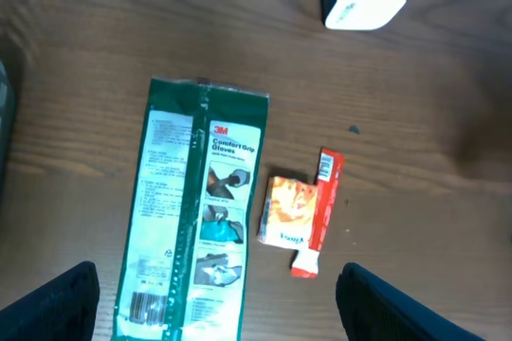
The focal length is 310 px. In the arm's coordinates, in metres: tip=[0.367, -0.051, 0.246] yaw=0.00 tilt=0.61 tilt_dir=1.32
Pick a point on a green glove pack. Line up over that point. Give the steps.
Green glove pack: at (200, 205)
Going straight down, the gripper lands at: (175, 232)
Offset right in the image ≈ 0.026 m
Offset up in the image ≈ 0.029 m
Image right, in the arm's axes = (cos(yaw), sin(yaw)) = (cos(0.00), sin(0.00)) = (1.000, 0.000)
Image up, in the arm's axes = (-sin(yaw), cos(yaw)) = (0.000, 1.000)
Move = offset right × image right + offset up × image up = 0.026 × (1.000, 0.000) + 0.029 × (0.000, 1.000) = (0.026, 0.029) m
Target = tip + move = (0.367, -0.051) + (0.026, 0.029) = (0.393, -0.022) m
Length of the move = √(0.026² + 0.029²) = 0.039 m
Already lined up (within 0.02 m)? 0.039 ≥ 0.02, so no
